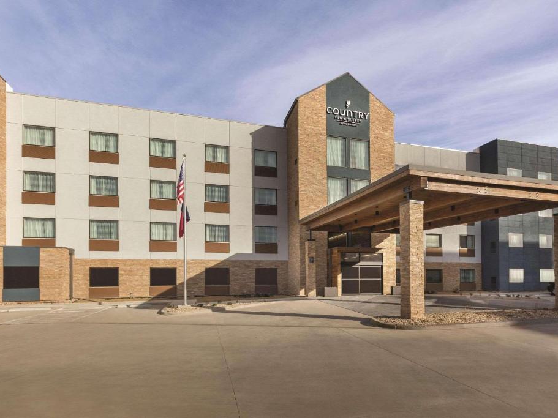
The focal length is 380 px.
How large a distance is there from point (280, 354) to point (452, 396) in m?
5.17

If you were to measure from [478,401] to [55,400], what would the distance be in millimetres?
8292

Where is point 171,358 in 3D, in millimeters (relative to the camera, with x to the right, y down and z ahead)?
(-3070, 4283, 10944)

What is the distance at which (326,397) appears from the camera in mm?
7601

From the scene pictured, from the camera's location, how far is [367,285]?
32.9 m

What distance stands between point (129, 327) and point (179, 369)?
835 cm

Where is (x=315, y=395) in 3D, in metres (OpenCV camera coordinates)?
(0.75, 3.80, 7.74)

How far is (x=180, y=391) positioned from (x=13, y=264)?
27.1m

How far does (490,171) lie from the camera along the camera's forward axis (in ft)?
137

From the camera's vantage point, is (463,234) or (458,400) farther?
(463,234)

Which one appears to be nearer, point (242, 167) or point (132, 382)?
point (132, 382)

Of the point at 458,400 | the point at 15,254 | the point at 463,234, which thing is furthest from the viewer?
the point at 463,234

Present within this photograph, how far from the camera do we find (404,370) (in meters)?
9.42

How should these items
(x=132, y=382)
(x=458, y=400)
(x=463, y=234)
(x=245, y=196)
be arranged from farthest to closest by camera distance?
(x=463, y=234)
(x=245, y=196)
(x=132, y=382)
(x=458, y=400)

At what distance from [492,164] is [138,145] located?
36.8m

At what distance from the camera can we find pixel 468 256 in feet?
138

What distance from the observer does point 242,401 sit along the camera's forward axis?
7.44 m

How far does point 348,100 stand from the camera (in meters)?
34.4

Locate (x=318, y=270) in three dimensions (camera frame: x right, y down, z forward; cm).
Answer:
(335, 514, 3181)

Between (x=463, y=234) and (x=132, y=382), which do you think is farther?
(x=463, y=234)

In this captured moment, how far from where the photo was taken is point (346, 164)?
34.0 meters

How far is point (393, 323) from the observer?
1583 cm

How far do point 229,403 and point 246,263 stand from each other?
27.6 m
